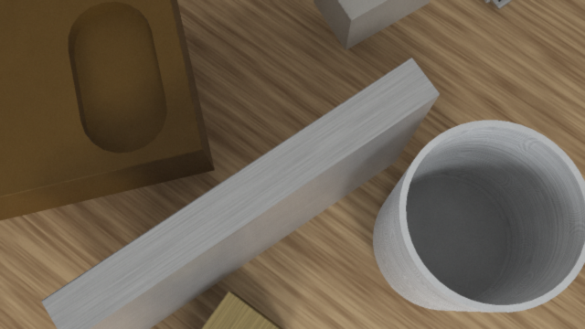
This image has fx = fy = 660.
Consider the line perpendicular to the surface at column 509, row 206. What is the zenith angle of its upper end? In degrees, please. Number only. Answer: 89
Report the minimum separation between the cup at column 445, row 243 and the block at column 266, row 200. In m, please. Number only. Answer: 0.013
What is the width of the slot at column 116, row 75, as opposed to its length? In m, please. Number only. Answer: 0.050
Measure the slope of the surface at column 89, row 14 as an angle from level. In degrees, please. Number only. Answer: 87
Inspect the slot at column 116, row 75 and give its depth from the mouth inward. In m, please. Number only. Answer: 0.011
